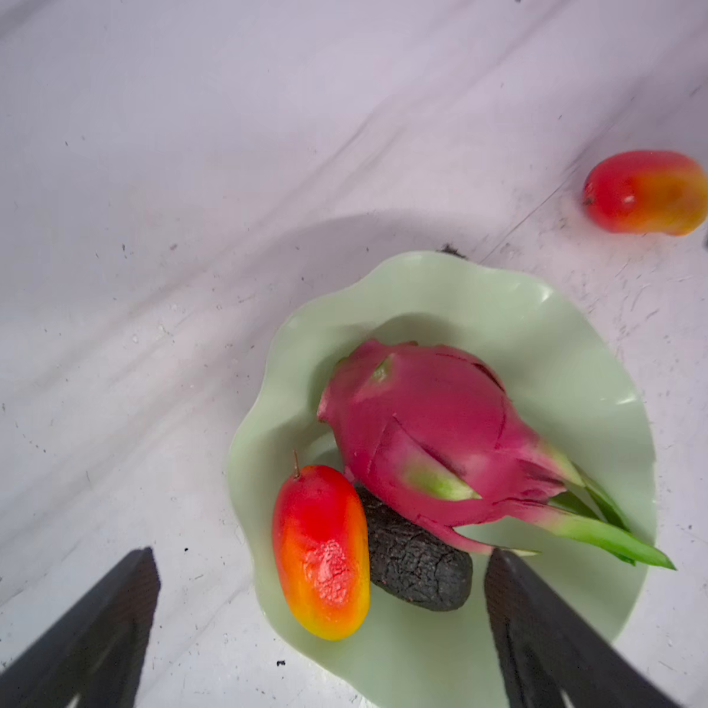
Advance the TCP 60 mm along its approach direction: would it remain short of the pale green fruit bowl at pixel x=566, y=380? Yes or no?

Yes.

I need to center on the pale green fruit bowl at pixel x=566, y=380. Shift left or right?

For the pale green fruit bowl at pixel x=566, y=380, it's right.

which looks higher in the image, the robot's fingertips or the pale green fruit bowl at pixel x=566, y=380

In the image, the pale green fruit bowl at pixel x=566, y=380 appears higher than the robot's fingertips.

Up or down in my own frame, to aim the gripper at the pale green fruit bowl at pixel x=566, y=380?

In the end effector's frame, the vertical direction toward the pale green fruit bowl at pixel x=566, y=380 is down.

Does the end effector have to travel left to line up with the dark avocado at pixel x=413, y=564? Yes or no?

No.

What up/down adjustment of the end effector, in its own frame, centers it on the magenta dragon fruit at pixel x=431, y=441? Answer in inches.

The TCP, moving up or down in the tool frame to center on the magenta dragon fruit at pixel x=431, y=441, needs to go 1.2 in down.

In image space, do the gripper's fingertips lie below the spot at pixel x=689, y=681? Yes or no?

No.

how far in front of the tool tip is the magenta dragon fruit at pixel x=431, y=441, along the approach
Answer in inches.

3.3 in ahead.

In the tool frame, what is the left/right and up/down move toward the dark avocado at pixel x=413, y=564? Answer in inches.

In the gripper frame, pointing the fingers straight at the dark avocado at pixel x=413, y=564 calls for a shift of 1.9 in right and 4.2 in down.

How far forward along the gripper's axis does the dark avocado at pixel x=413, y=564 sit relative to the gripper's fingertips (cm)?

About 8.1 cm, forward only.

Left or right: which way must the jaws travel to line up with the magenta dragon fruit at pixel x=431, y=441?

I'd say right.

